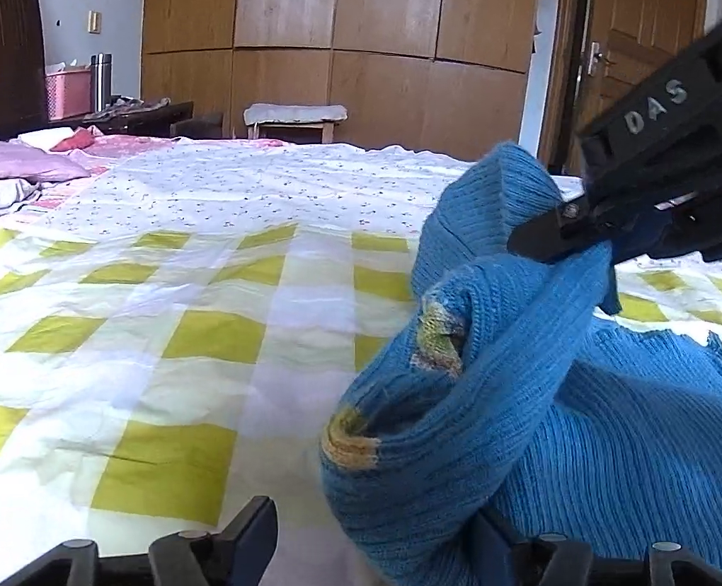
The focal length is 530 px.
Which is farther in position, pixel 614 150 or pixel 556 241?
pixel 556 241

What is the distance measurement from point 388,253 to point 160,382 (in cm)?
28.3

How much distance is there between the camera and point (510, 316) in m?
0.166

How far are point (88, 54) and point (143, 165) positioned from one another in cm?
115.1

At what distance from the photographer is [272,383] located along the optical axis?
0.895 feet

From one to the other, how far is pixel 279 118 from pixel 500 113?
0.953 meters

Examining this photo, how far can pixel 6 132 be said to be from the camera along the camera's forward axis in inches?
41.72

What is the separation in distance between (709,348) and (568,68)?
8.733ft

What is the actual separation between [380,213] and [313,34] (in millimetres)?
1728

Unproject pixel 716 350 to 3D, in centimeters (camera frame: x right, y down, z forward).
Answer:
(26.1, 3.1, 32.3)

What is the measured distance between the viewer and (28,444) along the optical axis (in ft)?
0.662

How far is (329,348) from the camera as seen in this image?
0.313 metres

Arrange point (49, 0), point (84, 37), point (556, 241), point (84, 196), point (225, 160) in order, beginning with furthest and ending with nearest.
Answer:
point (84, 37)
point (49, 0)
point (225, 160)
point (84, 196)
point (556, 241)

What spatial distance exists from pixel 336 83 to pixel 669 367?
2.054 metres

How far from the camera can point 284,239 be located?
19.51 inches

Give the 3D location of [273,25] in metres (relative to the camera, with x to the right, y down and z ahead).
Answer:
(-0.364, -1.148, 2.015)

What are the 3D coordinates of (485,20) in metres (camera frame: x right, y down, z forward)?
(0.512, -1.180, 1.991)

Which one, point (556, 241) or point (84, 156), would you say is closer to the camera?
point (556, 241)

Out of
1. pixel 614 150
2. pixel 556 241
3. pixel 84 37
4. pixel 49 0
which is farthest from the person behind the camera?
pixel 84 37

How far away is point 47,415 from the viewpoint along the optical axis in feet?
0.727

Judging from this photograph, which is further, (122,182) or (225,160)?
(225,160)

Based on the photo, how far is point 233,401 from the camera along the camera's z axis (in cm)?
25.2

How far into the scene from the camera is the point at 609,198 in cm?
14.2
